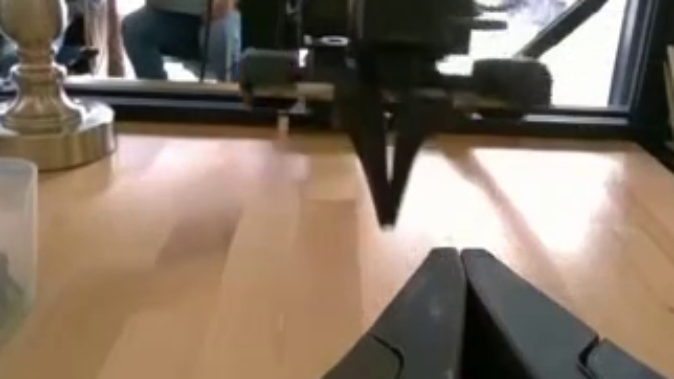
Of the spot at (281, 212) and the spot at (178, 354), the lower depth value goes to the spot at (178, 354).
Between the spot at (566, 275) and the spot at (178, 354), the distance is 0.268 m.
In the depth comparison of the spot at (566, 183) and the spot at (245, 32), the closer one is the spot at (566, 183).
